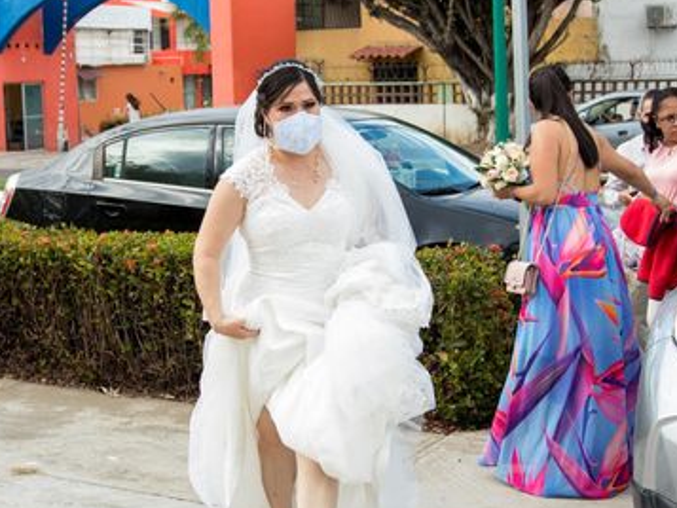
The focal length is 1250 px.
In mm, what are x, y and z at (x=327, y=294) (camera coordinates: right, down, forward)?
(-37, 133, 4074)

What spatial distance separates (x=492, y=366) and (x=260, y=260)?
2130mm

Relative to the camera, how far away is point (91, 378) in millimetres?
7035

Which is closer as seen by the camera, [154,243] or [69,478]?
[69,478]

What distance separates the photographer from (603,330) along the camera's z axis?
5.06 m

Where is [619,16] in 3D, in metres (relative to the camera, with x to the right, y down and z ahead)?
(7.75, -6.57, 34.44)

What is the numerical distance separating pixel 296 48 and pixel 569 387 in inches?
1187

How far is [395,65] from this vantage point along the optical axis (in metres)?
35.7

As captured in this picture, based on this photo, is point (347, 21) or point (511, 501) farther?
point (347, 21)

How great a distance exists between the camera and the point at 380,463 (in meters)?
4.07

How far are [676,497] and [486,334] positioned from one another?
2.48 m

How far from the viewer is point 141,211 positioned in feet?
26.5

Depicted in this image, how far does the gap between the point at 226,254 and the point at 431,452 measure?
5.90 ft

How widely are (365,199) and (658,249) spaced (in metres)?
1.88

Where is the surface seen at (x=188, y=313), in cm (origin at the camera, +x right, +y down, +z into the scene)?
(-79, 32, 659)

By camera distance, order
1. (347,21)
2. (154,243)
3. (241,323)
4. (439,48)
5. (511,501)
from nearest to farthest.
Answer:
(241,323), (511,501), (154,243), (439,48), (347,21)

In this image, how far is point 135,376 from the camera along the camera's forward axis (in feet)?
22.7

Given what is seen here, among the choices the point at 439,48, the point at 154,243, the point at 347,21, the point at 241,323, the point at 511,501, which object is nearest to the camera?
the point at 241,323

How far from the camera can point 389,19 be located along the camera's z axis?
29350mm

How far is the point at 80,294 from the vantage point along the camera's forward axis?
6959 millimetres

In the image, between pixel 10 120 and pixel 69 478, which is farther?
pixel 10 120

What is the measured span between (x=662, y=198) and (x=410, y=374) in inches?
81.1

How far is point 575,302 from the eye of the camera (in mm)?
5079
